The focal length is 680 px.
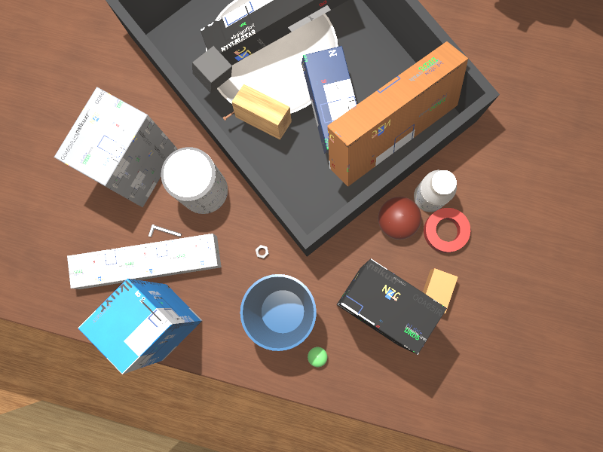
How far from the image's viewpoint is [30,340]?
167.7 cm

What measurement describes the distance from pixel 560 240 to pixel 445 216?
0.162 metres

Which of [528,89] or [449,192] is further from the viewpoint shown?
[528,89]

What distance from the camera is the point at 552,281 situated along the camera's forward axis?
2.981ft

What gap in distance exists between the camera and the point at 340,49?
0.853 m

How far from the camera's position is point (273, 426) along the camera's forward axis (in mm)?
1639

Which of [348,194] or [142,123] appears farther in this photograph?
[348,194]

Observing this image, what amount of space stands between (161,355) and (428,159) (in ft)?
1.432

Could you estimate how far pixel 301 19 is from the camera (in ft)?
2.816

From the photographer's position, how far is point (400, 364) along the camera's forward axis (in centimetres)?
90.0

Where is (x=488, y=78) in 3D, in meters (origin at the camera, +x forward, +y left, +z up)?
(0.944, -0.261, 0.205)

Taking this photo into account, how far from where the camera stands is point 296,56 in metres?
0.947

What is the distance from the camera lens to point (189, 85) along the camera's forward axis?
949 millimetres

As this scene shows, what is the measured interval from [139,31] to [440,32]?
371mm

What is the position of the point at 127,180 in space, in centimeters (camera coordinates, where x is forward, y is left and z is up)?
(82.2, 21.1, 5.5)

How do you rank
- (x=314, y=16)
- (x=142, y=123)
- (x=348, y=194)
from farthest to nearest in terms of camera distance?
1. (x=348, y=194)
2. (x=314, y=16)
3. (x=142, y=123)

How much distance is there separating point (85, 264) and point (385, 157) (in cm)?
41.2
